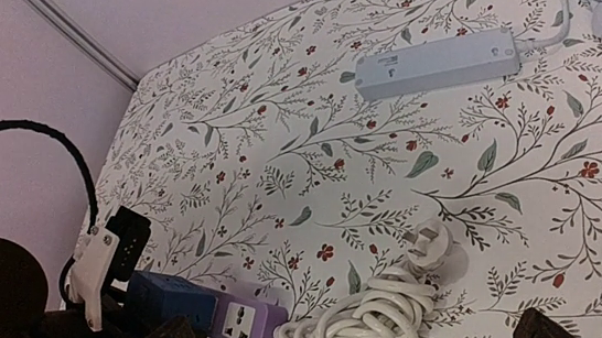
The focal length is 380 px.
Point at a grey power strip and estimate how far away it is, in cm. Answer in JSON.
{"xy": [479, 56], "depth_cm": 33.9}
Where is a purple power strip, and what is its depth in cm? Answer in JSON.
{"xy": [244, 324], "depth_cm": 29.5}
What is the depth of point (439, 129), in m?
0.353
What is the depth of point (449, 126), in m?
0.349
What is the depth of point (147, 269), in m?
0.443
